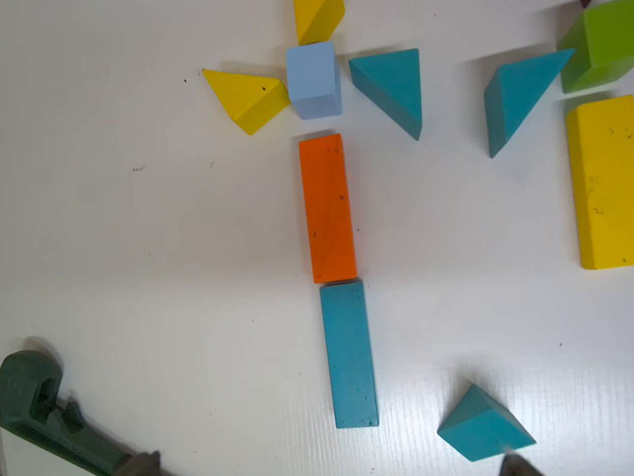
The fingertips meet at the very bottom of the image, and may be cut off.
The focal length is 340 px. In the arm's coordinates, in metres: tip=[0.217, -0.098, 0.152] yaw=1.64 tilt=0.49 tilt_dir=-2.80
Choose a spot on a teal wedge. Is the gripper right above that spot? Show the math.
Teal wedge: at (484, 428)
Spot straight below the gripper: (358, 360)
Offset right in the image ~ 0.075 m
Offset up in the image ~ -0.031 m
Image right, in the arm's axes = (cos(yaw), sin(yaw)) = (cos(1.64), sin(1.64)) = (-0.069, 0.998)
Image up, in the arm's axes = (-sin(yaw), cos(yaw)) = (-0.998, -0.069)
Move = offset right * image right + offset up * image up = 0.075 * (-0.069, 0.998) + (-0.031) * (-0.998, -0.069) = (0.026, 0.077) m
Target = tip + move = (0.217, -0.098) + (0.026, 0.077) = (0.243, -0.021) m
Distance to move = sqrt(0.026**2 + 0.077**2) = 0.081 m
Lined up (within 0.02 m)? 0.081 >= 0.02, so no
